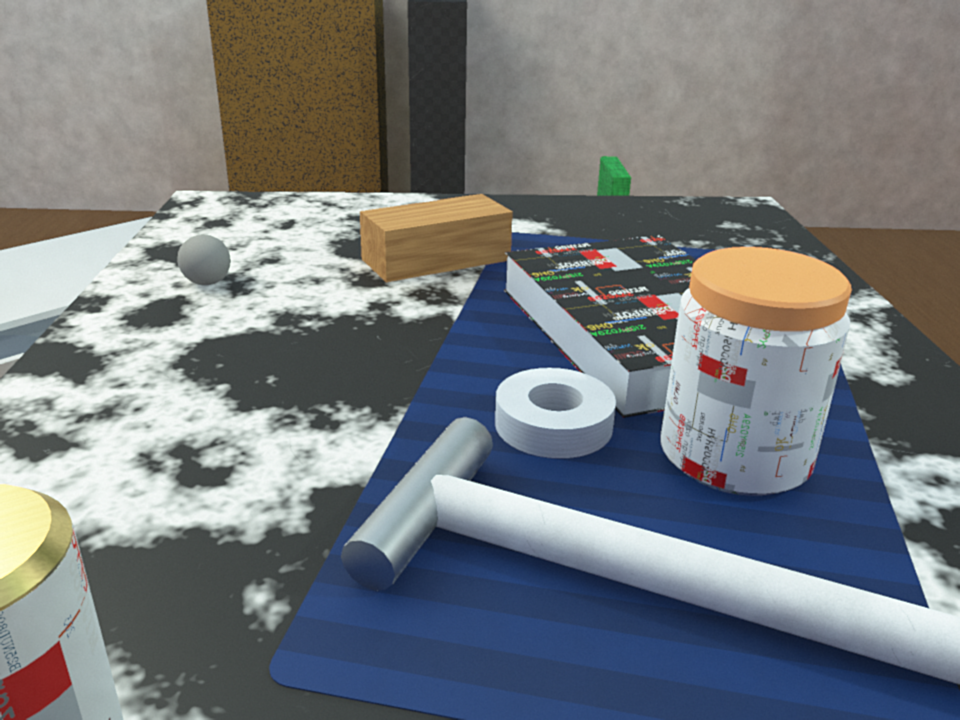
Operator: Can you tell how far the block seen at (435, 236) is from the camera, in centimetres?
Robot: 68.3 cm
Operator: Can you tell how far the point at (542, 379) is from the camera, in centimetres?
Robot: 50.7 cm
Operator: Can you tell how far the ball seen at (204, 259) is from the camera, in centimetres?
Robot: 64.5 cm
Operator: Can you tell how far the point at (606, 370) is from the camera, in centimetres?
Robot: 52.2 cm
